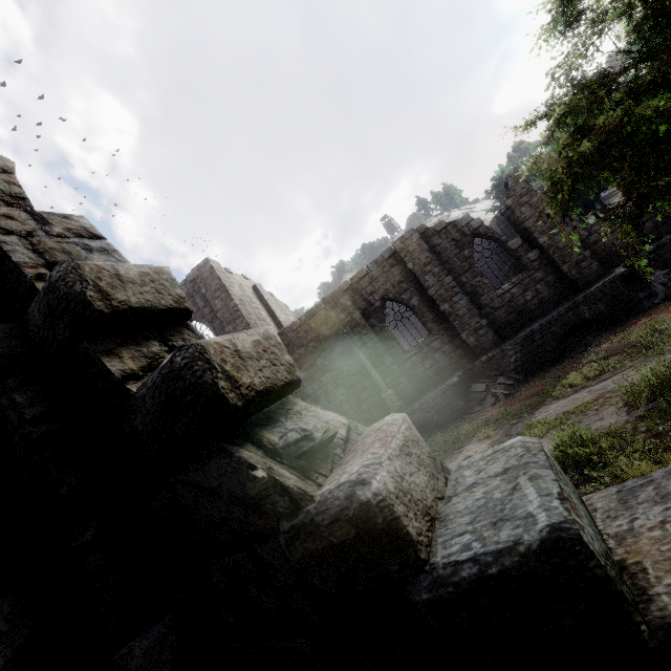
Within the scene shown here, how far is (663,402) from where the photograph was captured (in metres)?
6.82

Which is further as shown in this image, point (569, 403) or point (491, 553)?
point (569, 403)

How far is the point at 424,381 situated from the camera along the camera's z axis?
55.4 ft

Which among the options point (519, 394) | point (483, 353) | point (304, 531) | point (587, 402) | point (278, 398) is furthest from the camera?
point (483, 353)

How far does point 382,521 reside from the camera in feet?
4.41

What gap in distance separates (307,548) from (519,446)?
1.16 m

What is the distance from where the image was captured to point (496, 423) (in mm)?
11453

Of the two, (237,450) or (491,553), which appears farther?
(237,450)

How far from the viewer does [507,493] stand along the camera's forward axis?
4.74 ft

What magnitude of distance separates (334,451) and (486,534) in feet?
2.76

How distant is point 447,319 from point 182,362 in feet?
53.5

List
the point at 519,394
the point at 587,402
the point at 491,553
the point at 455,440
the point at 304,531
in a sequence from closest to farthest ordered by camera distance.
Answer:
1. the point at 491,553
2. the point at 304,531
3. the point at 587,402
4. the point at 455,440
5. the point at 519,394

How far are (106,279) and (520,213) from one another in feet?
58.5

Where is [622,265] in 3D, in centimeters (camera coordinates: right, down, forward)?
(1252, -304, 1465)

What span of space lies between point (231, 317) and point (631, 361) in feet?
56.0

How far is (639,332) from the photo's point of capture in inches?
439

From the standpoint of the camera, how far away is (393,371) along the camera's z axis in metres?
16.9

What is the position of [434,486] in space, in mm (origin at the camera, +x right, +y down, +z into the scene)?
(520, 795, 1761)

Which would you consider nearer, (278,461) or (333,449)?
(278,461)

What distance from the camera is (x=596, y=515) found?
1.59m

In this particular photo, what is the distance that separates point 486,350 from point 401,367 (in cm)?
414

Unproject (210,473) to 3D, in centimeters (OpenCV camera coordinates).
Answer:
(-64, 71, 172)

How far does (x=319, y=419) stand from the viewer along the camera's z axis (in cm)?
214
